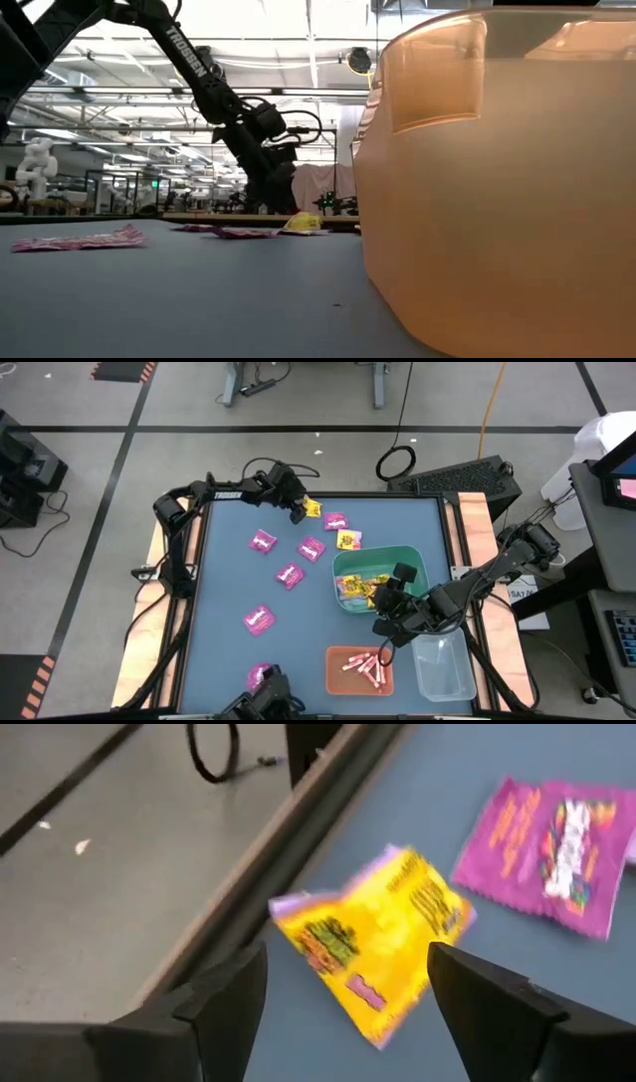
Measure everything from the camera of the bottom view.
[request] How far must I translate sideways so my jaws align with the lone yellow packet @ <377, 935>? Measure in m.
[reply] Right 0.013m
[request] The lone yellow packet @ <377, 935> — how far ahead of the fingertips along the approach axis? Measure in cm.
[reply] About 2.6cm
